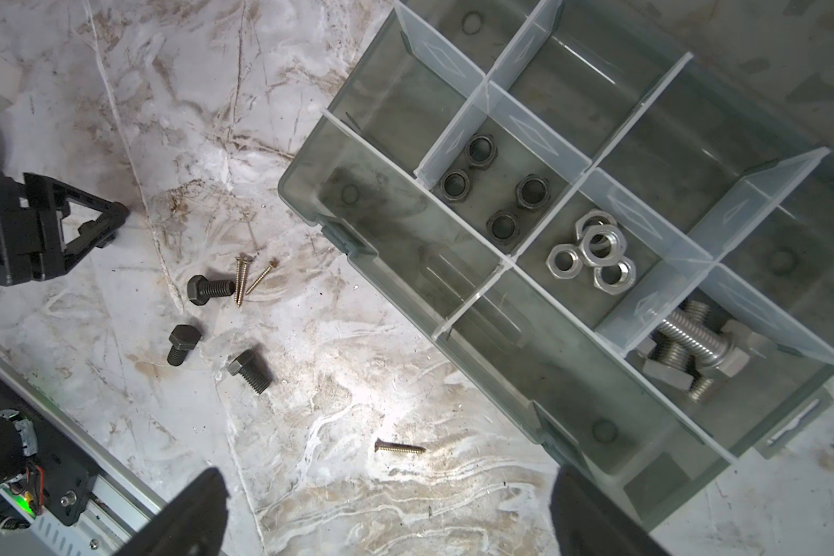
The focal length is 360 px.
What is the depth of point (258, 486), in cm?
31.8
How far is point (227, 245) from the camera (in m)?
0.314
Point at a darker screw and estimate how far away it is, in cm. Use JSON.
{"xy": [185, 335], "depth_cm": 31.3}
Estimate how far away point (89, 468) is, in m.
0.361
